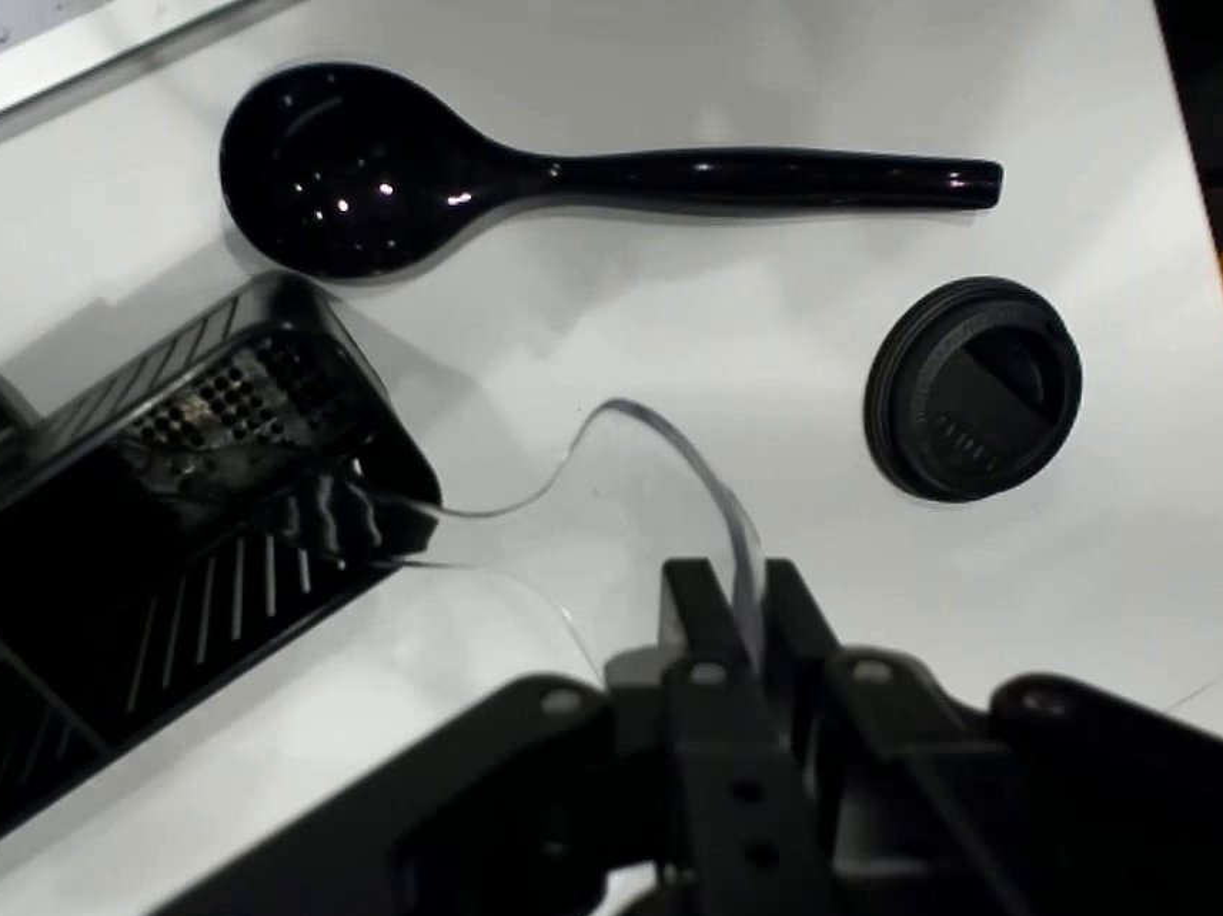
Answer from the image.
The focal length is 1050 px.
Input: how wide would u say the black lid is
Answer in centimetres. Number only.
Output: 7.5
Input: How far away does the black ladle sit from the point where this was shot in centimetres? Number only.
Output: 29.0
